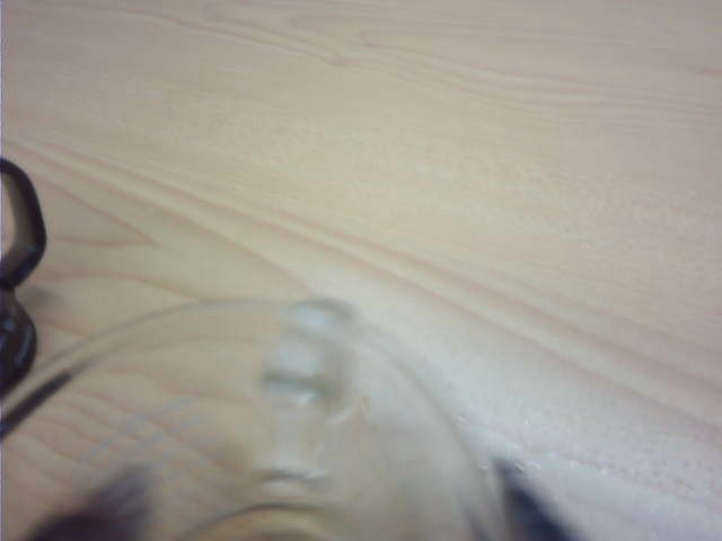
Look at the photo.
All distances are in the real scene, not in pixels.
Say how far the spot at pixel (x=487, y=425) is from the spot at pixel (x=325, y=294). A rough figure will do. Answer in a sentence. The Euclidean distance from the spot at pixel (x=487, y=425) to the spot at pixel (x=325, y=294) measures 62 mm.
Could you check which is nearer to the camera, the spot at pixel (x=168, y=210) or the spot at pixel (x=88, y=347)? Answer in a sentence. Of the spot at pixel (x=168, y=210) and the spot at pixel (x=88, y=347), the shallower in depth is the spot at pixel (x=88, y=347).
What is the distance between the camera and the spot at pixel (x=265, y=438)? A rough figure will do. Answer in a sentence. From where the picture was taken, the spot at pixel (x=265, y=438) is about 130 mm away.
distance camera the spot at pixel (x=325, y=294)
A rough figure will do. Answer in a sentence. The estimated depth of the spot at pixel (x=325, y=294) from the camera is 159 mm.
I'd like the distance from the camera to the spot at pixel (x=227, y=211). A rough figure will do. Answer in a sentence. The camera is separated from the spot at pixel (x=227, y=211) by 191 mm.
